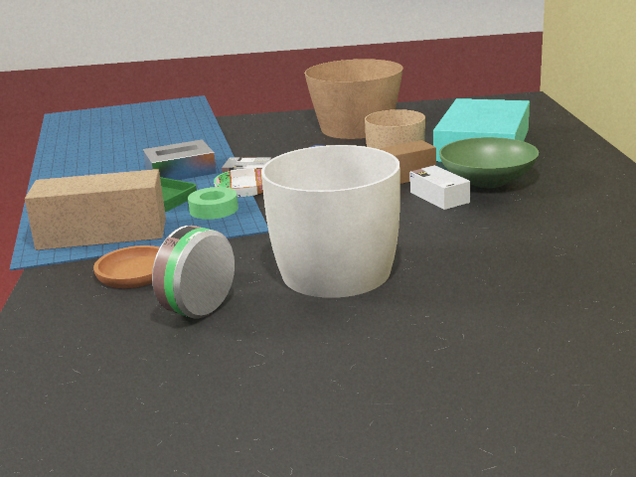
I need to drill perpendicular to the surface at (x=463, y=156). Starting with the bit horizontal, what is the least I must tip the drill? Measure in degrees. 43
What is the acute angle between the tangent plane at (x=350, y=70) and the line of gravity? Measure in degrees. 11
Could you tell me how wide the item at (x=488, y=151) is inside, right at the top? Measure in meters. 0.119
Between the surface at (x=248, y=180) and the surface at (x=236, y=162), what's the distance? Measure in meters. 0.068
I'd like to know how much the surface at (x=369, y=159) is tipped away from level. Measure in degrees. 90
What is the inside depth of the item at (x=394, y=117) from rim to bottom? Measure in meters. 0.047
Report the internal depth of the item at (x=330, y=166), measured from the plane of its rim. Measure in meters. 0.113
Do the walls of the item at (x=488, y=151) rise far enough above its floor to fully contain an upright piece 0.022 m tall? Yes
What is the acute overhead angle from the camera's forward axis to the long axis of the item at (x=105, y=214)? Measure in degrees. 86
